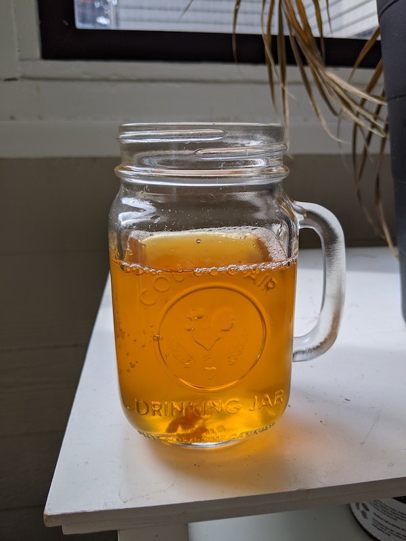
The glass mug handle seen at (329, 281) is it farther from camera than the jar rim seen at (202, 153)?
Yes
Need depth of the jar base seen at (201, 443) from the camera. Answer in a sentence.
The depth of the jar base seen at (201, 443) is 0.317 metres.
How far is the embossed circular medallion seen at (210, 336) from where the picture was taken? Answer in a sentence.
The image puts the embossed circular medallion seen at (210, 336) at a depth of 0.308 metres.
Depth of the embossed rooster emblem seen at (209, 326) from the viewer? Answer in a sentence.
The depth at the embossed rooster emblem seen at (209, 326) is 0.308 metres.
